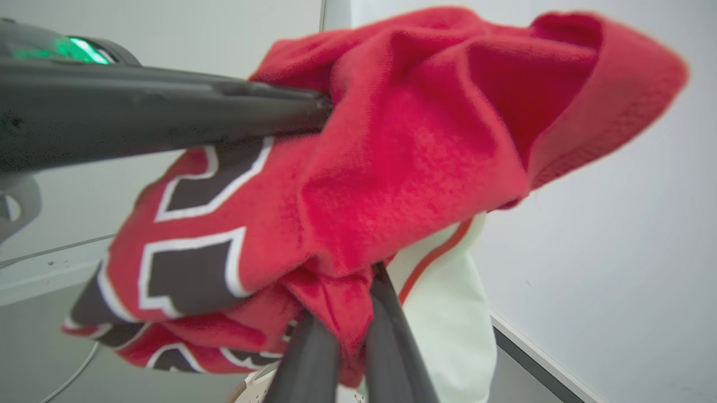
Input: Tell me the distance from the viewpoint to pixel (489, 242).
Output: approximately 0.659 m
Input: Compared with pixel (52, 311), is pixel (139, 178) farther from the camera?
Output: yes
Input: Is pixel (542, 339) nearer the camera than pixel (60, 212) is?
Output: no
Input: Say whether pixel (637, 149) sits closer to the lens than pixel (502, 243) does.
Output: yes
